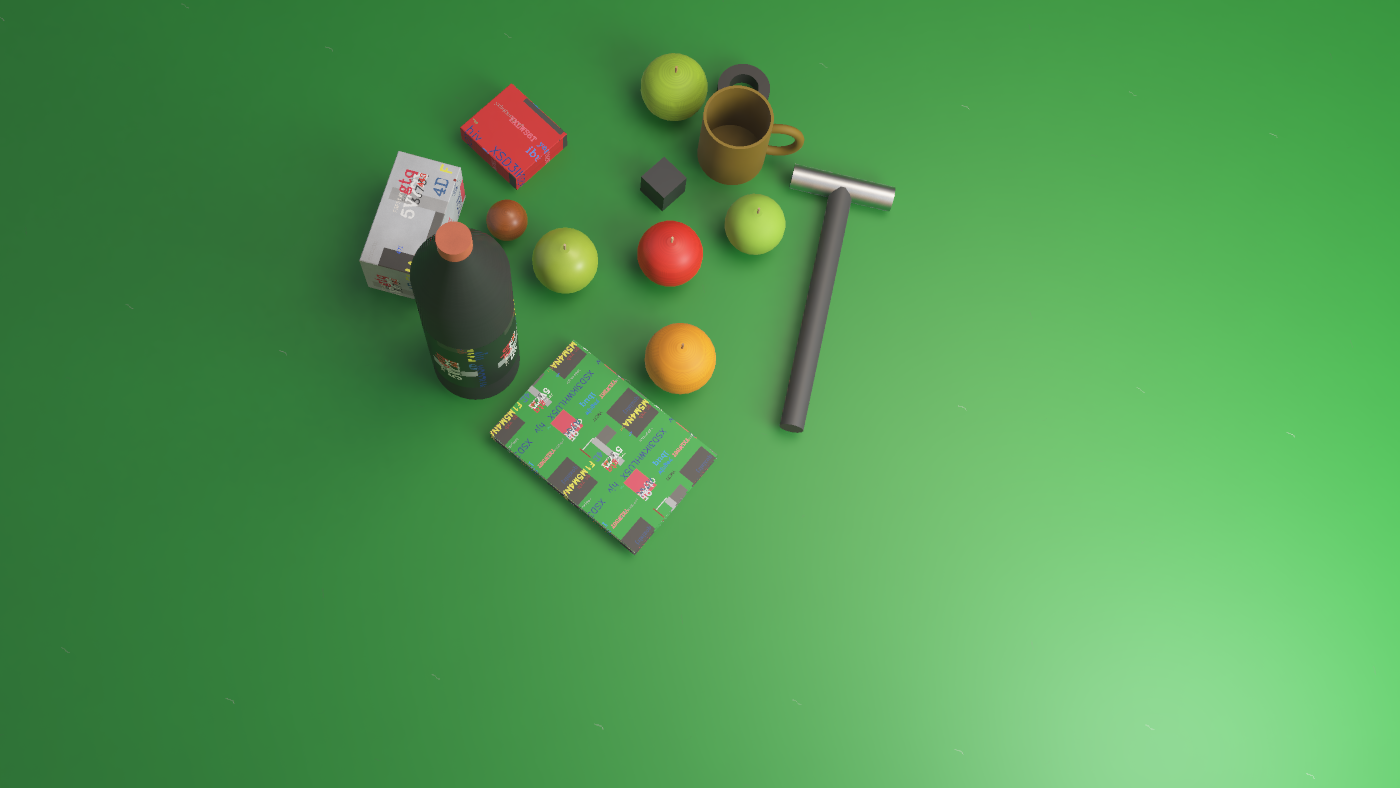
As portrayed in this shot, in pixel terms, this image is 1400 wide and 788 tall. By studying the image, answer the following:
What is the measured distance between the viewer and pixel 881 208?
1660 millimetres

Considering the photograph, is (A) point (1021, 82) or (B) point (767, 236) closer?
(B) point (767, 236)

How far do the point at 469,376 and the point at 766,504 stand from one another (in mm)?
323

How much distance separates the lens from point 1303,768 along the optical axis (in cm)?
152.6

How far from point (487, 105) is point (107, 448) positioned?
52.0cm

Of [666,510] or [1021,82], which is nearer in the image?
[666,510]

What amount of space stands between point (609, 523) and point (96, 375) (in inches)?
21.05

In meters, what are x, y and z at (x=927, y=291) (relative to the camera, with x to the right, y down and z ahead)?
(0.241, -0.109, 1.650)

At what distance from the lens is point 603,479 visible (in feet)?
5.07

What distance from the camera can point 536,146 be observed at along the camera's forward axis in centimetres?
163.6

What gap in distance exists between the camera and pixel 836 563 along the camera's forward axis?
1.55 meters

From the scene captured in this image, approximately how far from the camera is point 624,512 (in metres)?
1.54

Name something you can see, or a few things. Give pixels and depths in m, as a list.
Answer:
- mug (740, 127): 1.687 m
- box (514, 136): 1.638 m

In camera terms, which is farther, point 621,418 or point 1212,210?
point 1212,210

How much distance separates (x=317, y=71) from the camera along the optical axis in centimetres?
167.4

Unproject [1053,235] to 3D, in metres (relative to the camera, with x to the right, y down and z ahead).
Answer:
(0.382, -0.171, 1.681)

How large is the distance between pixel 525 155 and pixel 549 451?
1.049ft

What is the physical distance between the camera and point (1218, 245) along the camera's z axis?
1.69 meters
